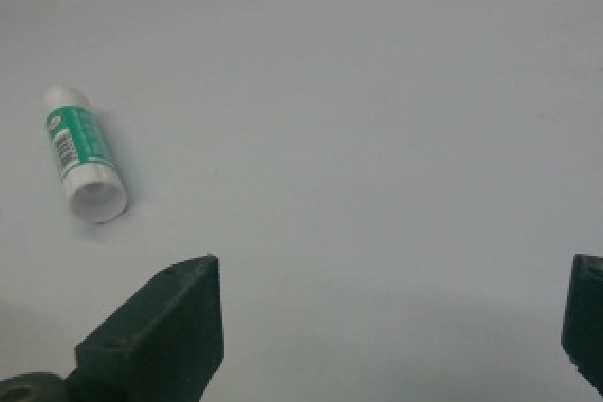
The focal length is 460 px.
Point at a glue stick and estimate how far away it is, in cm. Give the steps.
Position in the image: (92, 180)
Edges: (57, 163), (104, 144)
Span in the image = √((104 - 57)² + (163 - 144)²) = 51 px
Actual span ≈ 2.4 cm
Distance from the camera = focal length · actual span / span in the image = 460 · 2.4 / 51 = 21.6 cm
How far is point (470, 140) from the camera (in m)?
0.221
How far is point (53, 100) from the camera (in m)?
0.251
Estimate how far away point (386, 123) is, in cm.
23.7
